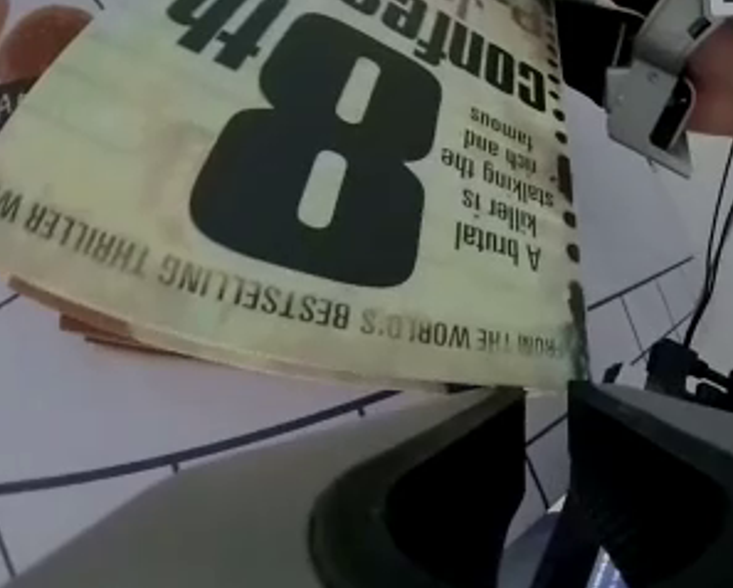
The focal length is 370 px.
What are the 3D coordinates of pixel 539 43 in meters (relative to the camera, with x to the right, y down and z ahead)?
(0.084, -0.136, 0.157)

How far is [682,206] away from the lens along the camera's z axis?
1.264 feet

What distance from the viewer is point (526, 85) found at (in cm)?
14.9

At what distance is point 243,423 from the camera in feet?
0.615

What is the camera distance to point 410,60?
0.441ft

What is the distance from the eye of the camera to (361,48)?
129 millimetres

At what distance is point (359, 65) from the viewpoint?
0.420ft

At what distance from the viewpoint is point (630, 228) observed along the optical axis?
1.107 feet

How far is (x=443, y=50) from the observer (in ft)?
0.458

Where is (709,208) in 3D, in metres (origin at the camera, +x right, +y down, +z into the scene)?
(0.467, -0.102, 0.358)

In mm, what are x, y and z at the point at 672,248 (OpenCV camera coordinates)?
(391, -45, 373)

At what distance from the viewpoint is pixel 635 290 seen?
32.6 centimetres
